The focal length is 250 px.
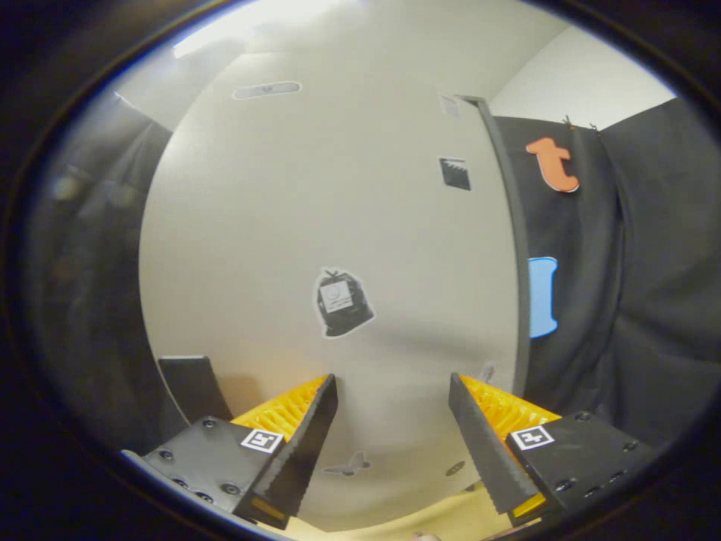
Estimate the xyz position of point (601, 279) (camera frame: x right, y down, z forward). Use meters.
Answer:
(0.818, 0.023, 0.539)

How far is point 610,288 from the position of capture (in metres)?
0.534

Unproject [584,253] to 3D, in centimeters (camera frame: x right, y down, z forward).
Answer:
(74.2, -7.8, 57.1)

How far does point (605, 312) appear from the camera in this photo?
54.4cm

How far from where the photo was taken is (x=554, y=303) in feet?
2.040

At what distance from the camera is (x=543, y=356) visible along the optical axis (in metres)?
0.634

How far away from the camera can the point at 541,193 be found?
2.049 ft

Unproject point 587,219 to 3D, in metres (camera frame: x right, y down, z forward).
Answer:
(0.765, -0.219, 0.560)

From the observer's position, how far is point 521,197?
0.654 m

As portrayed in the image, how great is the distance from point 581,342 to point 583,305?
161 mm

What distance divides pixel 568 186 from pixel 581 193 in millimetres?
60

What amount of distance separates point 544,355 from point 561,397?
26.7cm

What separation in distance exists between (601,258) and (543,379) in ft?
1.809

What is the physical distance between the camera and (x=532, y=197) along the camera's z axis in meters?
0.638

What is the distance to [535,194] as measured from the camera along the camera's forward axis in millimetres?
633

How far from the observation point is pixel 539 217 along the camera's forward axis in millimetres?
635

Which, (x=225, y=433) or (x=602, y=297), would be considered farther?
(x=602, y=297)

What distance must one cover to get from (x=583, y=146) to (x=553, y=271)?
63.3cm

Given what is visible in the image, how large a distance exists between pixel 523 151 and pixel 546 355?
0.849 metres
